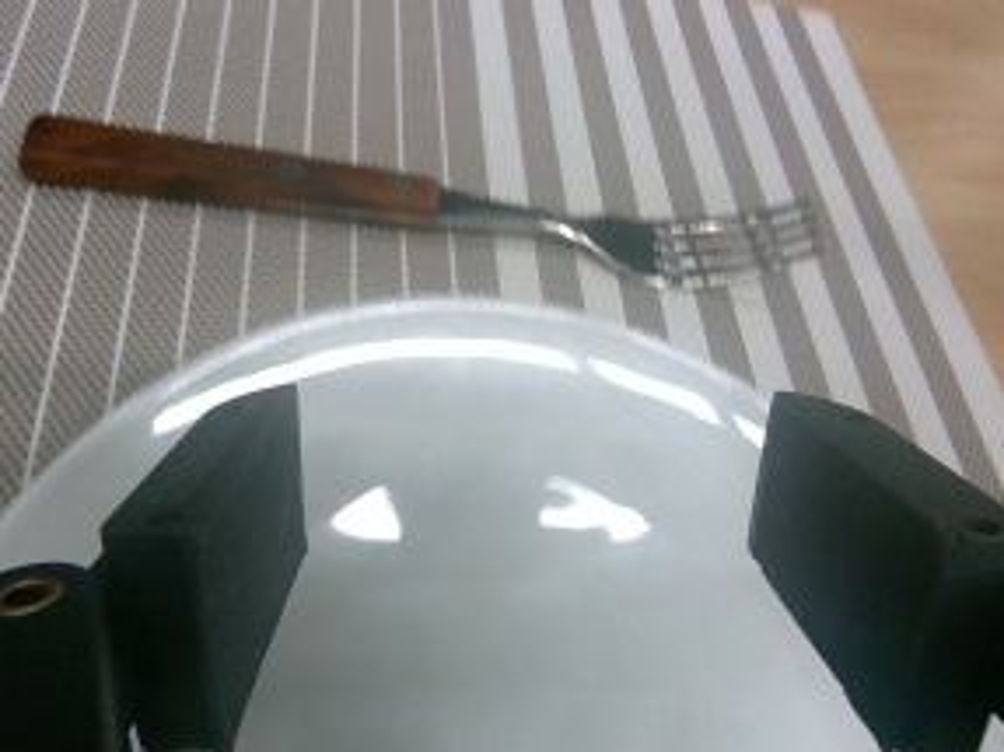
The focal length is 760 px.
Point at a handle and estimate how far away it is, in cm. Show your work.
Pixel: (78, 152)
Endpoints: (22, 146), (439, 198)
Span in the image = √((439 - 22)² + (198 - 146)²) = 420 px
True span ≈ 10.2 cm
Distance = focal length × true span / span in the image = 760 × 10.2 / 420 = 18.5 cm
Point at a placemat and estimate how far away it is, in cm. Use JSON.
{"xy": [5, 299], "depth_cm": 17.0}
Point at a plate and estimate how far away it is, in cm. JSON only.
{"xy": [547, 673], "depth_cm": 15.1}
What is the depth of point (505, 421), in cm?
17.1
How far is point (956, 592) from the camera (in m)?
0.070
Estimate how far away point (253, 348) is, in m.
0.153
